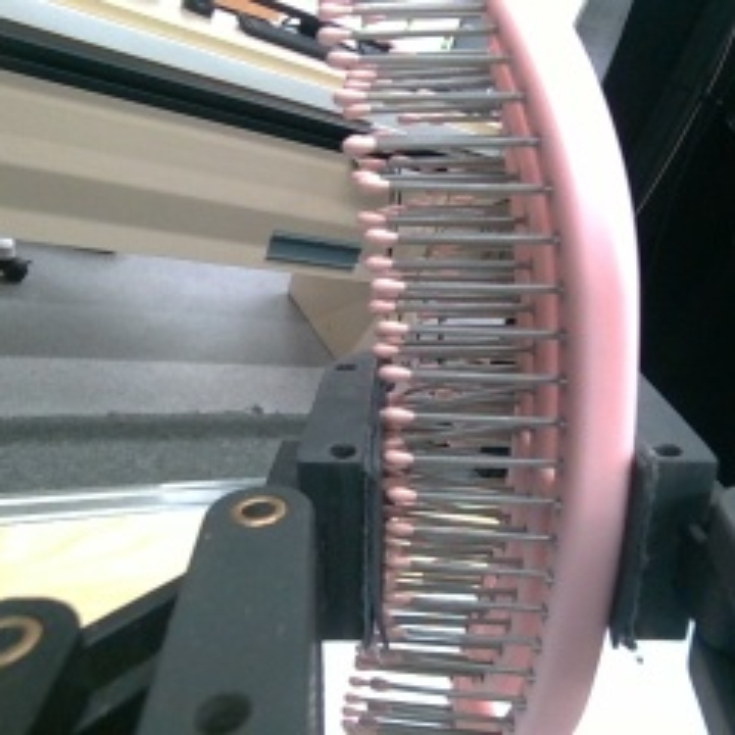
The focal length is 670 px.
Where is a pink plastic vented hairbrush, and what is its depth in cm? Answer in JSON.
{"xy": [500, 237], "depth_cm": 8.9}
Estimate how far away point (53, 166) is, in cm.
112.8
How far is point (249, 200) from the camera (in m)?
1.317
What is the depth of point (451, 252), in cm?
9.4
